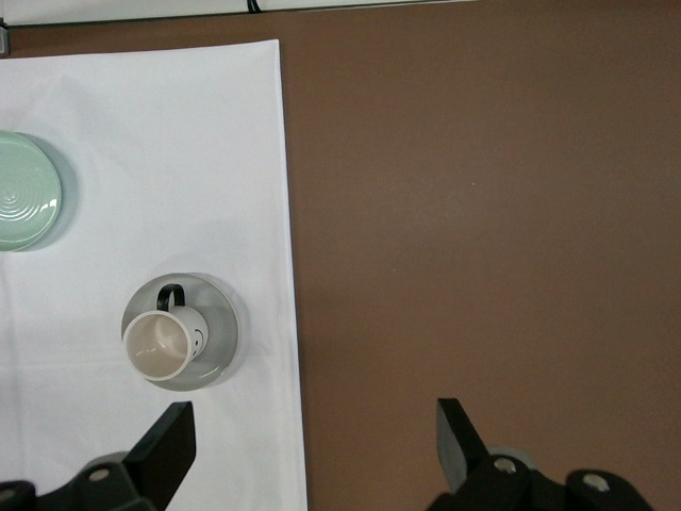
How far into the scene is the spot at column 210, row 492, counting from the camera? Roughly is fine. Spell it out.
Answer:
sixty-six centimetres
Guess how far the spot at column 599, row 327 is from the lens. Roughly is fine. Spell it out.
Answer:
sixty-two centimetres
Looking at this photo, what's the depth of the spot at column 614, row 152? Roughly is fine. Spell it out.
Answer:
sixty-one centimetres
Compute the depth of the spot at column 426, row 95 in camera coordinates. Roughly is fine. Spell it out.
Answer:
sixty-two centimetres
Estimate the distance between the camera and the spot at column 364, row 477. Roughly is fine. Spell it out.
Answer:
sixty-five centimetres
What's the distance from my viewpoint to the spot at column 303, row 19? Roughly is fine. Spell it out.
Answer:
sixty-two centimetres
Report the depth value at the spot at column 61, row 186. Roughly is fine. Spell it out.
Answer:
sixty-four centimetres
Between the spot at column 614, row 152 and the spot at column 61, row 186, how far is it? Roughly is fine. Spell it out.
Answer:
eighty-five centimetres
